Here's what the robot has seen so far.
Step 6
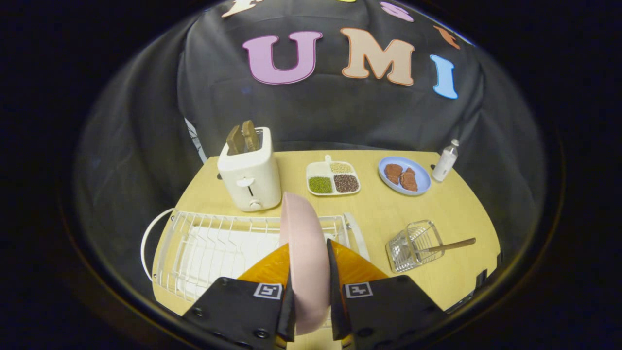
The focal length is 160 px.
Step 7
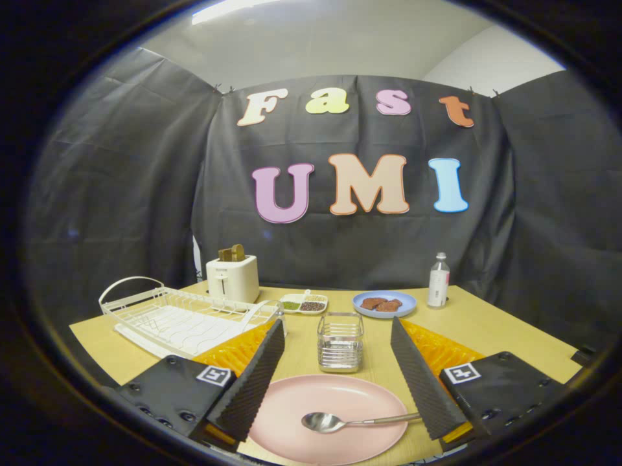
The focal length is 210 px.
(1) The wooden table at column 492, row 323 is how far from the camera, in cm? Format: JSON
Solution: {"answer_cm": 35.2}
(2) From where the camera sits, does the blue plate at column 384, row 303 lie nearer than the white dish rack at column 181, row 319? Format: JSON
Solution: {"answer": false}
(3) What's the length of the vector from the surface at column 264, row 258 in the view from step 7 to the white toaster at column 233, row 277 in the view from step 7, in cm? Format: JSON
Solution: {"answer_cm": 46.6}
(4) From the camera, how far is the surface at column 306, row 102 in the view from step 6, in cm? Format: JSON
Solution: {"answer_cm": 61.5}
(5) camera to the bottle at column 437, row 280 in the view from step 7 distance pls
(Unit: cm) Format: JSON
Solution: {"answer_cm": 55.3}
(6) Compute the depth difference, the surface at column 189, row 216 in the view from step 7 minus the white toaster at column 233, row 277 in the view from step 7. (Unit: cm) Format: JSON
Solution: {"answer_cm": 50.1}
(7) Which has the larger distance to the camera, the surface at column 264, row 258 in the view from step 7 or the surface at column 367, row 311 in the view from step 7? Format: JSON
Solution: {"answer": "surface at column 264, row 258 in the view from step 7"}
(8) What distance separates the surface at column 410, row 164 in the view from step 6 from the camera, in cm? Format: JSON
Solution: {"answer_cm": 56.0}
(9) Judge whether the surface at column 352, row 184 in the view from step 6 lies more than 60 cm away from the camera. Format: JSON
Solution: {"answer": false}
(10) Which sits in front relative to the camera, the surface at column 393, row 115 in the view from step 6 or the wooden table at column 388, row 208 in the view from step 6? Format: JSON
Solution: {"answer": "wooden table at column 388, row 208 in the view from step 6"}
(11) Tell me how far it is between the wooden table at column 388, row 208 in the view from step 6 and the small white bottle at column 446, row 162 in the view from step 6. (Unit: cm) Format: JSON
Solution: {"answer_cm": 32.7}
